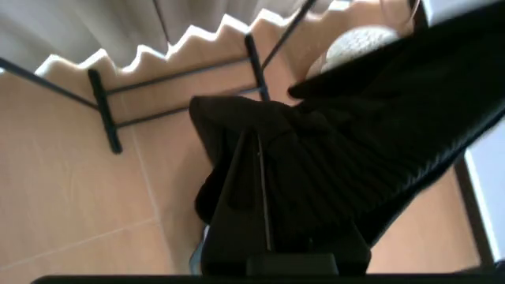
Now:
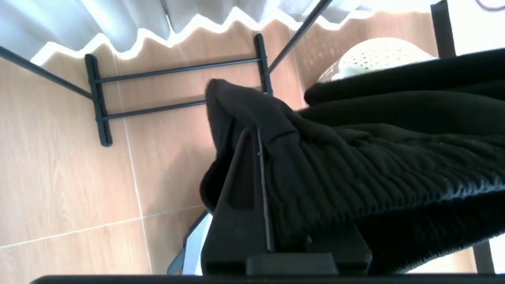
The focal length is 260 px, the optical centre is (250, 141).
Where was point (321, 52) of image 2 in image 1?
[309, 45]
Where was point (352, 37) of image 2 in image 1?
[335, 28]
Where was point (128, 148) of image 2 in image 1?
[137, 154]
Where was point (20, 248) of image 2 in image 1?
[47, 257]
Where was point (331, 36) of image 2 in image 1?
[315, 29]
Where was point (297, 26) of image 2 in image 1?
[283, 23]
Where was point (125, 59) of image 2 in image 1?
[125, 71]
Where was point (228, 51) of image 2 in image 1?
[221, 53]
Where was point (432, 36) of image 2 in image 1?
[409, 21]
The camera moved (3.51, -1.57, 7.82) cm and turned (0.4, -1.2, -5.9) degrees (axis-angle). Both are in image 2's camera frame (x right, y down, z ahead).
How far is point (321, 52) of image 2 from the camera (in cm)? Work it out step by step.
Same point in image 1: (309, 45)
Lens distortion: small
Without the rotation = (309, 45) rotated by (-0.4, 1.2, 5.9) degrees = (324, 53)
Shift in x = 324 - 321 = 3 px, too small to triangulate
Depth by eye ≈ 131.9 cm
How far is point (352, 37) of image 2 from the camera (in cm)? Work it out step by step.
Same point in image 1: (335, 28)
Lens distortion: small
Without the rotation = (335, 28) rotated by (-0.4, 1.2, 5.9) degrees = (352, 39)
Shift in y = 39 - 37 = 2 px, too small to triangulate
Depth by eye ≈ 135.5 cm
